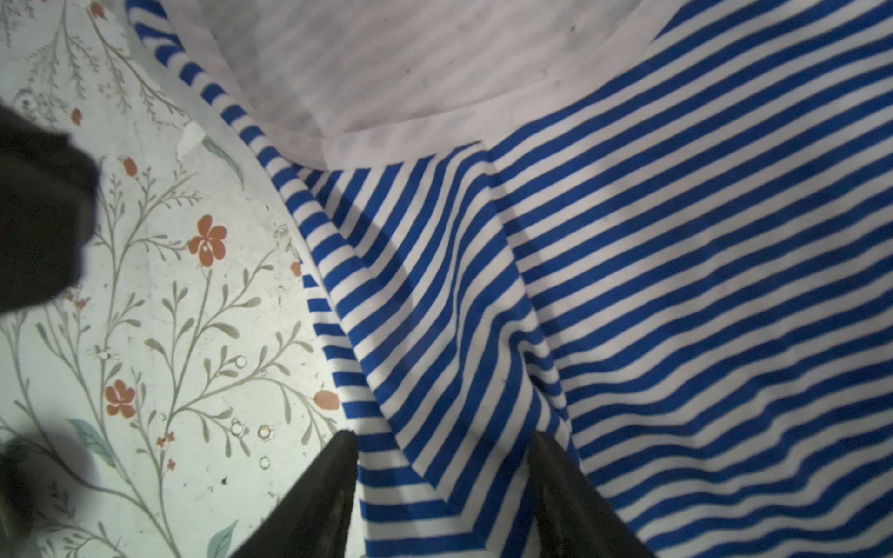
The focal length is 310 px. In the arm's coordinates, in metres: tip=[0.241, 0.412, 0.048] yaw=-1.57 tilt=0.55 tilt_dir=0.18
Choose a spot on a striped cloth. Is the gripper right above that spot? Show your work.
Striped cloth: pixel (618, 277)
Going straight down, the gripper lands at: (447, 438)
Offset right in the picture ≈ 0.061 m
Offset up in the picture ≈ 0.051 m
Picture right, in the arm's axes = (cos(yaw), sin(yaw)) = (cos(-1.57), sin(-1.57)) = (0.001, -1.000)
Picture up, in the arm's axes = (-sin(yaw), cos(yaw)) = (1.000, 0.001)
Move = offset right × picture right + offset up × picture up = 0.061 × (0.001, -1.000) + 0.051 × (1.000, 0.001) = (0.051, -0.061) m
Goal = tip + move = (0.241, 0.412) + (0.051, -0.061) = (0.292, 0.351) m
Distance to move = √(0.051² + (-0.061)²) = 0.080 m
Lined up (within 0.02 m)? 0.080 ≥ 0.02, so no
